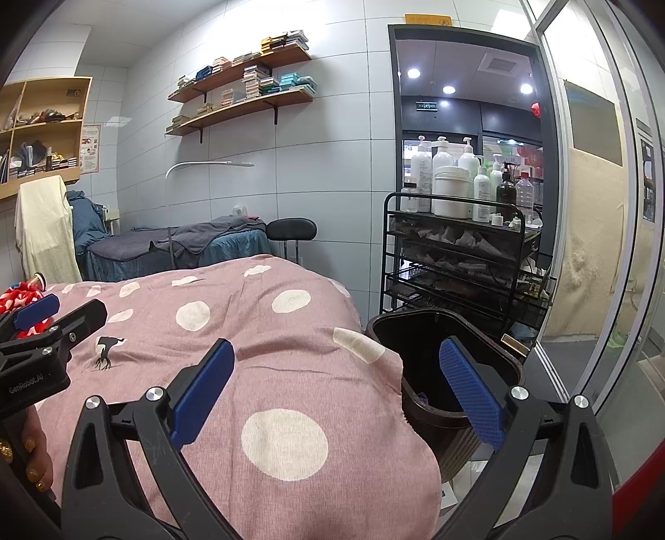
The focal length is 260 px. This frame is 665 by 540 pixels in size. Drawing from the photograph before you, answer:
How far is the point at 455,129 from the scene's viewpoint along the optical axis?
11.465 feet

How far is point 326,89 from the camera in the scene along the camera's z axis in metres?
1.247

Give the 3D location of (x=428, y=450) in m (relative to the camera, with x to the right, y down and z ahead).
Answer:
(0.096, 0.192, 0.207)

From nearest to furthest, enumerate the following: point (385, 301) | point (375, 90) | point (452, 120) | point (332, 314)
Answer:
point (332, 314)
point (385, 301)
point (375, 90)
point (452, 120)

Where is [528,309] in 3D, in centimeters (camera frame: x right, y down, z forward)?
(50.0, 10.6, 52.5)

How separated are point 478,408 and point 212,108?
6.328 ft

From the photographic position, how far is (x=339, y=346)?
0.290m

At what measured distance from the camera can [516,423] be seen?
0.050 metres

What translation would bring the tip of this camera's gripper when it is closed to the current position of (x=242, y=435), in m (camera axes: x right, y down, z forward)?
(-0.075, 0.096, 0.032)

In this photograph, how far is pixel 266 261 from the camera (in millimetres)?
619

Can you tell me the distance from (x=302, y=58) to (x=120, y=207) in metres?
2.571

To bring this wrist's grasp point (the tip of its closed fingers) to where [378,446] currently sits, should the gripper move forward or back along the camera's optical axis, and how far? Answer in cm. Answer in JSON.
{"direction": "forward", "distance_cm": 5.2}

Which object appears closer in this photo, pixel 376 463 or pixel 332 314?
pixel 376 463

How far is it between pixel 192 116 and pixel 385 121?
150.7cm

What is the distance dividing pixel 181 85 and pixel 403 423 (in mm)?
2229

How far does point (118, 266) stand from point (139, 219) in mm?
1209

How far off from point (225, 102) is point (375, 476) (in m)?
1.822

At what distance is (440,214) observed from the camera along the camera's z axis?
724 millimetres

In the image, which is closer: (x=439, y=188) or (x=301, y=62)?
(x=439, y=188)

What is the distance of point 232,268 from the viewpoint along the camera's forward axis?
59.5 cm

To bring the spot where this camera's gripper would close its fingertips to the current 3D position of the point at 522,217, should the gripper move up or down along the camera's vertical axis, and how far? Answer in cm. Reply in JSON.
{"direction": "up", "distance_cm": 15.7}

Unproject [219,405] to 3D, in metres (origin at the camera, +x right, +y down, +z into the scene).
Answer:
(-0.104, 0.122, 0.187)

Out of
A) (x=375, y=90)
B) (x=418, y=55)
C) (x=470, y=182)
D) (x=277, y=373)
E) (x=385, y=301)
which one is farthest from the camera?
(x=418, y=55)

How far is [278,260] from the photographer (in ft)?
2.081

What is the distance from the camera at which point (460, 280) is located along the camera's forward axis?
2.360 ft

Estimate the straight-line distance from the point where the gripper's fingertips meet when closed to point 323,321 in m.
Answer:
0.240

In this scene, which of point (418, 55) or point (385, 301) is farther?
point (418, 55)
